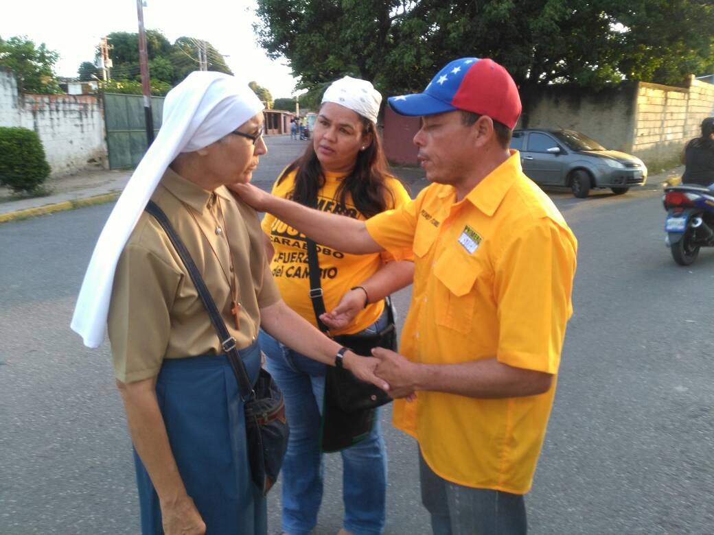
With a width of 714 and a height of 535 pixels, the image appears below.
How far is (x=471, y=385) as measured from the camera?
64.1 inches

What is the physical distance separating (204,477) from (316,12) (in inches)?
699

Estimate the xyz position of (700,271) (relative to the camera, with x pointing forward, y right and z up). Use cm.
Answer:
(720, 412, -5)

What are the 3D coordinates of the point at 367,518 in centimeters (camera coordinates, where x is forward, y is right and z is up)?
(262, 5, -110)

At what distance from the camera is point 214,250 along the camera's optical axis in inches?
66.4

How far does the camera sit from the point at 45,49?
21828 millimetres

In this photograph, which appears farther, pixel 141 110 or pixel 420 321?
pixel 141 110

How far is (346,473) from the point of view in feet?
8.61

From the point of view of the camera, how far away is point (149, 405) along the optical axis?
1.52 m

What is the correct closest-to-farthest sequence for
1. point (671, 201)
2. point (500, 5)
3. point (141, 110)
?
point (671, 201) → point (500, 5) → point (141, 110)

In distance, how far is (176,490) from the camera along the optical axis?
1.59 m

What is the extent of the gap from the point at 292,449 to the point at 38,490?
1338 mm

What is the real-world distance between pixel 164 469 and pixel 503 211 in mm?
1126

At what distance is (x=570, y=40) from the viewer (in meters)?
16.2

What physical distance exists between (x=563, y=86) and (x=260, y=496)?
18.1 m

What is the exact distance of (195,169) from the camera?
1.65 metres

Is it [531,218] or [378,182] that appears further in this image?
[378,182]

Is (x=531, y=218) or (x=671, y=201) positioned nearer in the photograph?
(x=531, y=218)

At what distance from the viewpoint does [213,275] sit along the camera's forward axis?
65.0 inches

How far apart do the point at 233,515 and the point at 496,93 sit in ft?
4.65

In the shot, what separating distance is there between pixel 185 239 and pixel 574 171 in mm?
13017

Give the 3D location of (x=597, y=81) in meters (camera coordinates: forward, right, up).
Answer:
(16.42, 6.59, 5.09)

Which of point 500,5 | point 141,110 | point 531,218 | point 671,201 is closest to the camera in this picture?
point 531,218
